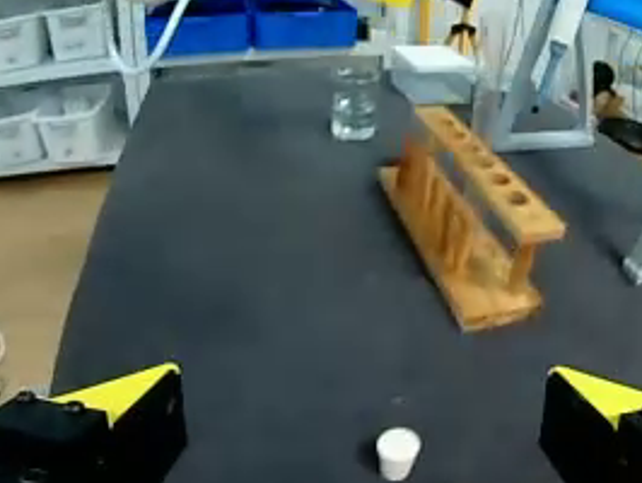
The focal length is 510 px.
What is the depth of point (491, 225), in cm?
49.4
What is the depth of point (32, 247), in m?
1.599
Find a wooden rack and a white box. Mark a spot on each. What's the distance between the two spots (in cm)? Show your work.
Wooden rack: at (479, 271), depth ≈ 40.5 cm
White box: at (10, 39), depth ≈ 166.2 cm
Difference across the image ≈ 172.2 cm
Depth difference = 166.2 - 40.5 = 125.7 cm
Distance = √(difference across the image² + depth difference²) = √(172.2² + 125.7²) = 213.2 cm
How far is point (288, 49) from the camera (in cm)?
195.6
